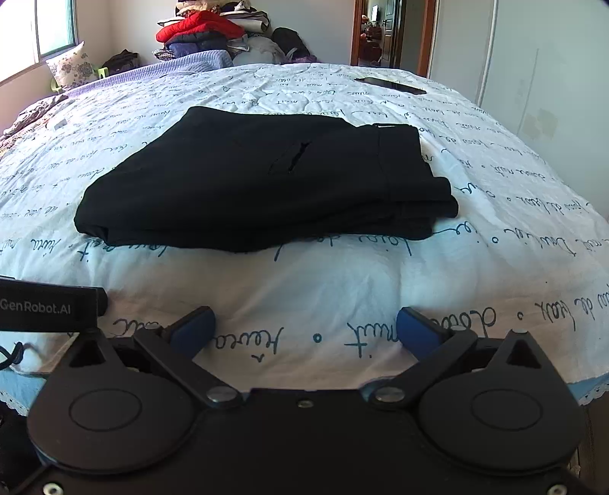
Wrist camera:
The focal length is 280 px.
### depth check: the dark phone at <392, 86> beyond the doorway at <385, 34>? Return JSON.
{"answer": false}

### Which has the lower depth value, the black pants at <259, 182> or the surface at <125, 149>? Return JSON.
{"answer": "black pants at <259, 182>"}

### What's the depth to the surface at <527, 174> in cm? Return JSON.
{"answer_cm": 26.0}

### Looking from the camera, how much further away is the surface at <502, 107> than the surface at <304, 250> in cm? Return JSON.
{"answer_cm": 53.5}

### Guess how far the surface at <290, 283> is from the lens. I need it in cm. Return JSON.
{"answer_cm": 14.7}

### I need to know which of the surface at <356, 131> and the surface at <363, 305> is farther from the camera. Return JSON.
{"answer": "surface at <356, 131>"}

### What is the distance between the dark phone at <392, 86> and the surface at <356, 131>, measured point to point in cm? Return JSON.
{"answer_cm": 40.3}

